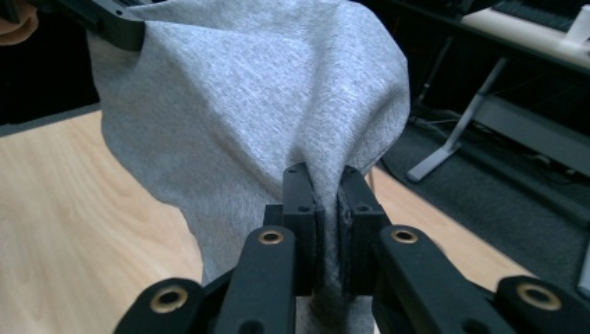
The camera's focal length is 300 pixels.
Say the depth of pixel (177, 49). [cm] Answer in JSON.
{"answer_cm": 15.4}

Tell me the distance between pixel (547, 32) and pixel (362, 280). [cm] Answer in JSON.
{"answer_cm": 137.7}

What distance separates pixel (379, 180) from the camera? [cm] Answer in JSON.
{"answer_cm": 51.2}

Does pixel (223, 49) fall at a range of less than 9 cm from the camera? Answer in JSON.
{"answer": false}

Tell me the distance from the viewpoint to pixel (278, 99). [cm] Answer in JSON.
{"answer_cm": 14.1}

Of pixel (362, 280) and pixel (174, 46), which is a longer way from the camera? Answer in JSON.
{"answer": "pixel (174, 46)"}

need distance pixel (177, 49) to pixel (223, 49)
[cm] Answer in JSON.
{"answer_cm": 2.3}

